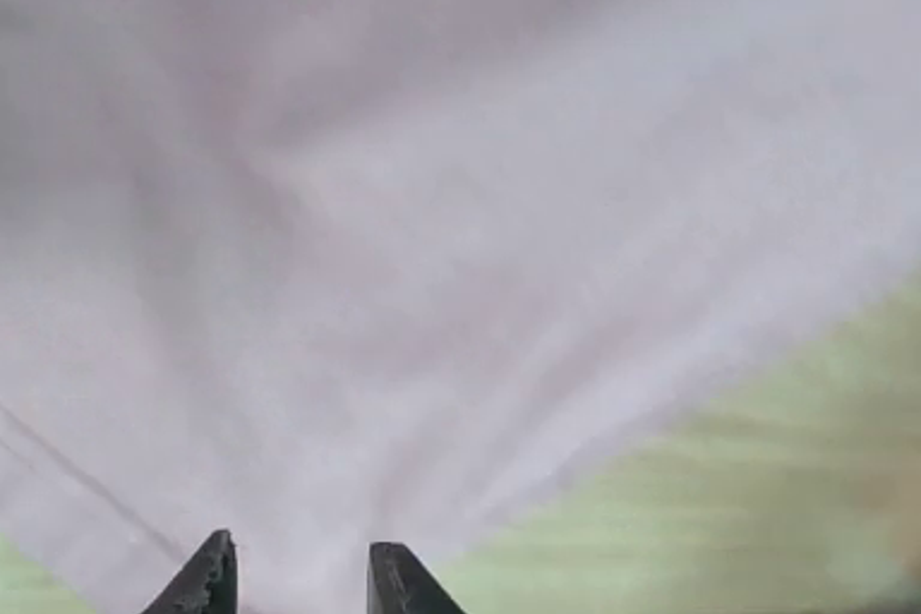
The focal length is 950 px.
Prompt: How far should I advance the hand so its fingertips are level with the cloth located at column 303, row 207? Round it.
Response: Still 3 inches.

